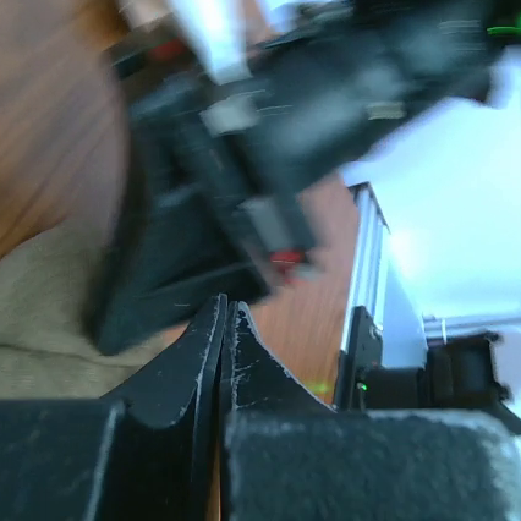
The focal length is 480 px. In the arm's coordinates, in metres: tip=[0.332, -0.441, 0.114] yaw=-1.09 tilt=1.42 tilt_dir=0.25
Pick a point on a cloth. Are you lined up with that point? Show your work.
Cloth: at (10, 340)
Spot straight below the gripper: (45, 346)
Offset right in the picture: about -0.015 m
Offset up in the picture: about 0.000 m
Picture right, in the arm's axes = (cos(yaw), sin(yaw)) = (cos(-1.09), sin(-1.09)) = (0.462, -0.887)
Picture up, in the arm's axes = (-sin(yaw), cos(yaw)) = (0.887, 0.462)
Move = offset right * picture right + offset up * picture up = -0.015 * (0.462, -0.887) + 0.000 * (0.887, 0.462) = (-0.007, 0.013) m
Target = tip + move = (0.332, -0.441) + (-0.007, 0.013) = (0.325, -0.428) m
Distance to move = sqrt((-0.007)^2 + 0.013^2) = 0.015 m
Lined up (within 0.02 m)? 0.015 < 0.02, so yes
